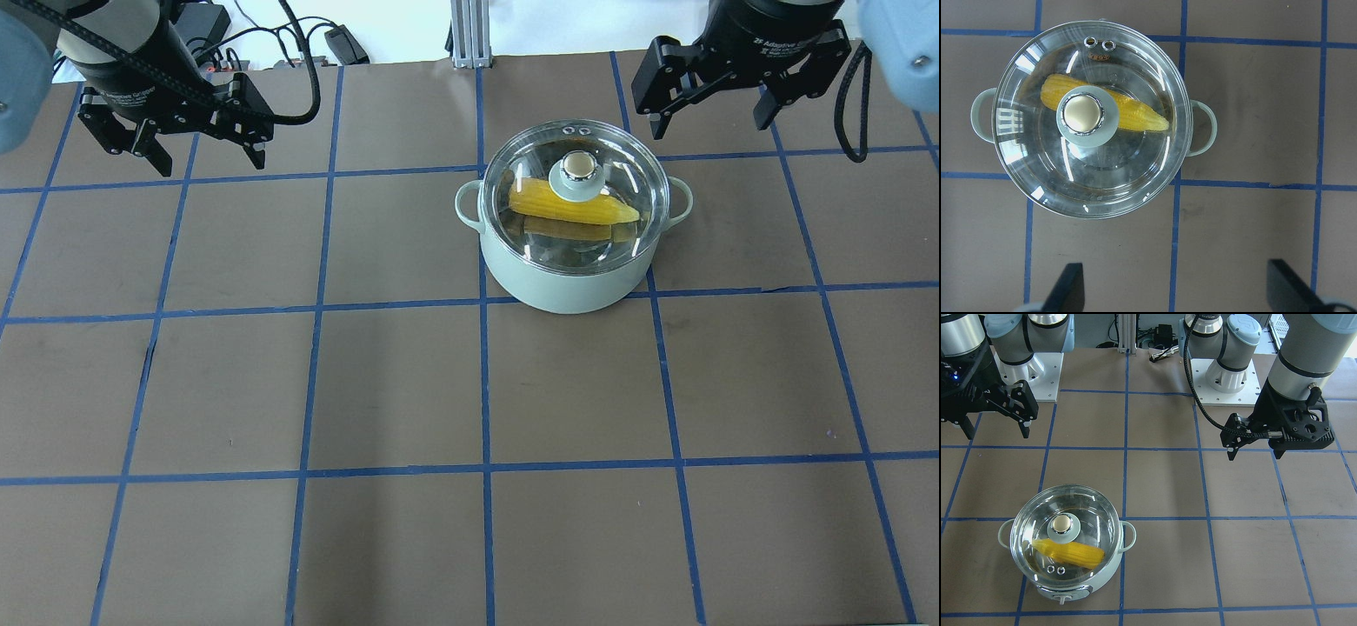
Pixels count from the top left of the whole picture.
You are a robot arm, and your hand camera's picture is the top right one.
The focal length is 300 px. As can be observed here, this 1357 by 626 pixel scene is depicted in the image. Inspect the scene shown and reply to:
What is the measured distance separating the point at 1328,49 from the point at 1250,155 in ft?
0.719

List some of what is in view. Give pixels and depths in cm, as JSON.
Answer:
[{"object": "lid", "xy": [1081, 113], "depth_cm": 30.5}]

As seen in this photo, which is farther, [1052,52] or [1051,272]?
[1051,272]

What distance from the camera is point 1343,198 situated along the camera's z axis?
0.502m

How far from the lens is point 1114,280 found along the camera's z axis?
503 mm

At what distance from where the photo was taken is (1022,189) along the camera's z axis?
381mm

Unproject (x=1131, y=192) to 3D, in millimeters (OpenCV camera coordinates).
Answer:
(-28, 51, 400)

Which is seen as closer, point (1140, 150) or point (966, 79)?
point (1140, 150)

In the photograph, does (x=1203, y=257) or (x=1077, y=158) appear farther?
(x=1203, y=257)

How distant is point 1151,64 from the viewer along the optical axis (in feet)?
1.268

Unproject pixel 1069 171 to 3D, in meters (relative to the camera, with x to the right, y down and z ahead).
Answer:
(-0.123, 0.025, 0.444)

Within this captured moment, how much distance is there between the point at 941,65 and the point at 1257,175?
1.825 feet

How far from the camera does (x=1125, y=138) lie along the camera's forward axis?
46.2 cm

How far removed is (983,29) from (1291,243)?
62.6cm

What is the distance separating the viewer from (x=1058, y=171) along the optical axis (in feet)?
1.439

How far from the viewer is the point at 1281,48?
0.497m

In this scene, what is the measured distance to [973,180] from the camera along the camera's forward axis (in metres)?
0.500

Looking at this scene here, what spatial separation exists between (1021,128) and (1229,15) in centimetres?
37.1
